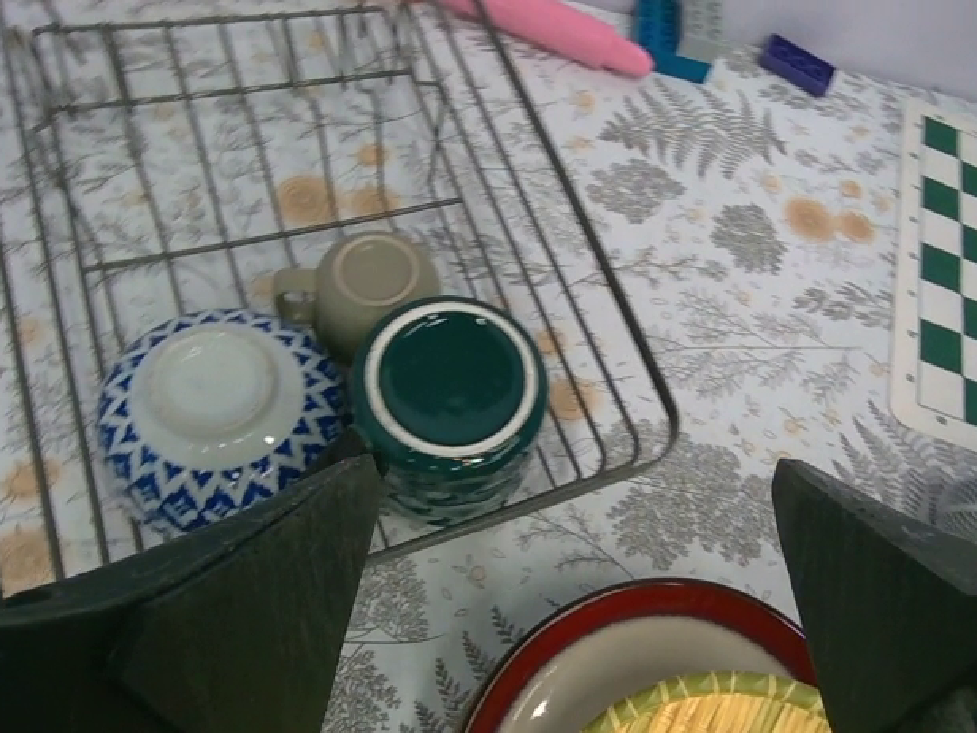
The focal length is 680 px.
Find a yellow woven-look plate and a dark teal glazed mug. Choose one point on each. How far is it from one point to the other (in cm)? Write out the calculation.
Yellow woven-look plate: at (717, 714), depth: about 28.0 cm
Dark teal glazed mug: at (448, 372), depth: about 28.1 cm
Gap in the image plane: about 18.0 cm
Depth gap = 28.1 - 28.0 = 0.1 cm
Straight-line distance = sqrt(gap in the image plane^2 + depth gap^2) = sqrt(18.0^2 + 0.1^2) = 18.0 cm
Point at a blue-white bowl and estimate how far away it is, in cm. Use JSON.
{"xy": [222, 405], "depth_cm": 28.4}
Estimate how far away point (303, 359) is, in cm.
31.2
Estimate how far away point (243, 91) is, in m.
0.440
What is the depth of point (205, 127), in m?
0.425
